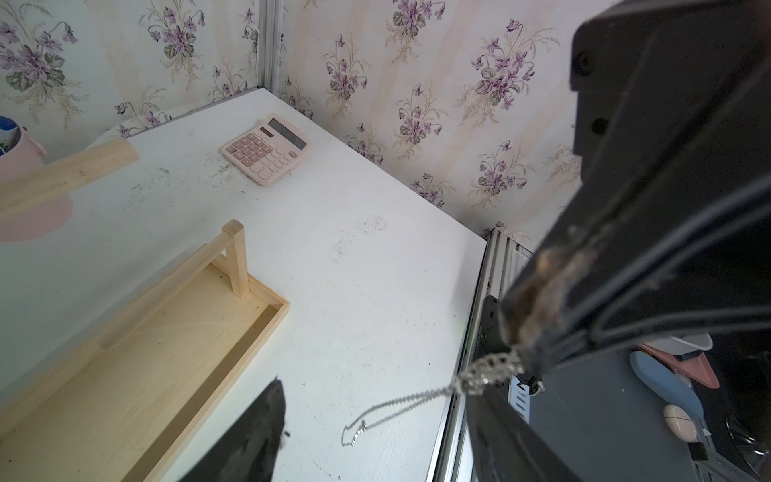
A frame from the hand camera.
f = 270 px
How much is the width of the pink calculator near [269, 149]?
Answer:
149 millimetres.
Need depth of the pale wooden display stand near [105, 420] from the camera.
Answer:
287 millimetres.
